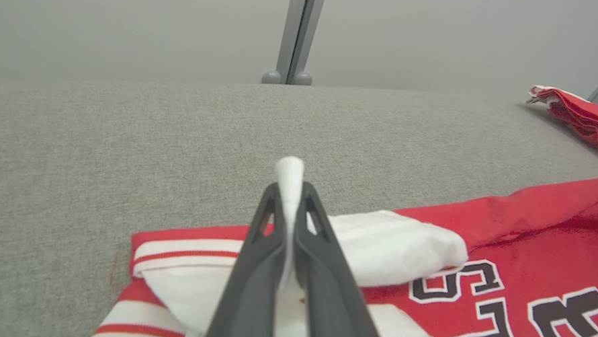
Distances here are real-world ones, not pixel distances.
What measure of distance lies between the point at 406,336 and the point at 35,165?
0.239 m

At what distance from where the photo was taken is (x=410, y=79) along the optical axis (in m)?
0.812

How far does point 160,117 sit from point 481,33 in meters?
0.799

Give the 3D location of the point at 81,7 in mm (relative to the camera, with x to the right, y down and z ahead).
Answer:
(-332, -246, 490)

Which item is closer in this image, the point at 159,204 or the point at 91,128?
the point at 159,204

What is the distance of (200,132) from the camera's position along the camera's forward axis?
0.867 feet

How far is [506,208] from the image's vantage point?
23.4 cm

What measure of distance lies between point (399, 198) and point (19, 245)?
0.770 feet

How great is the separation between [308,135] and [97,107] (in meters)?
0.178

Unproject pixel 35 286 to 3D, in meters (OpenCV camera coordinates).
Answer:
(-0.123, 0.055, 0.149)

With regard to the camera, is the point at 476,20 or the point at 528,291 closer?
the point at 528,291

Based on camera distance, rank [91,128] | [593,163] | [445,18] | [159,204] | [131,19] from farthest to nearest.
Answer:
1. [445,18]
2. [131,19]
3. [593,163]
4. [91,128]
5. [159,204]

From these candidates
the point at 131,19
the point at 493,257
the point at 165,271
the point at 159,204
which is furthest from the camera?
the point at 131,19

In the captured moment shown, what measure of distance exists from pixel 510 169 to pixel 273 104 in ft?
0.786

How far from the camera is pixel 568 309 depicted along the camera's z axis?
20.4 centimetres

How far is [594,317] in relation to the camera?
8.04 inches

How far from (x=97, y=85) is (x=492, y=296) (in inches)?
13.93

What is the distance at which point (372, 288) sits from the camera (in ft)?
0.596

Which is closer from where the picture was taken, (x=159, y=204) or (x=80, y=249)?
(x=80, y=249)

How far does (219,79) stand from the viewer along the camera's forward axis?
643 millimetres

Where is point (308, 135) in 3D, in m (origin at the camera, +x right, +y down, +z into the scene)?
(0.008, -0.029, 0.289)

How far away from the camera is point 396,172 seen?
273 millimetres

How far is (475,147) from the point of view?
13.30 inches
